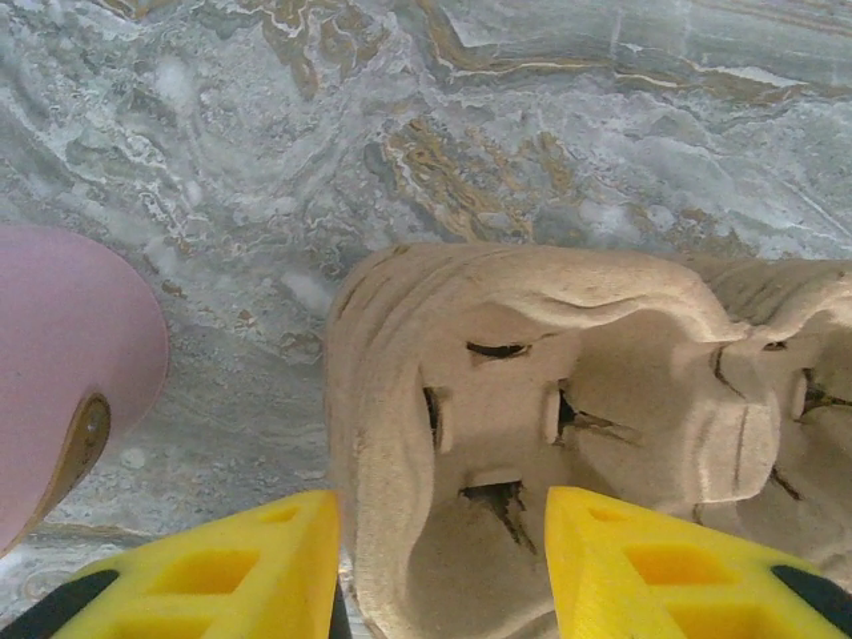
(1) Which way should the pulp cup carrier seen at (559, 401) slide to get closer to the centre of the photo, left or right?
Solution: left
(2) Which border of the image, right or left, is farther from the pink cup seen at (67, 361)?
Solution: right
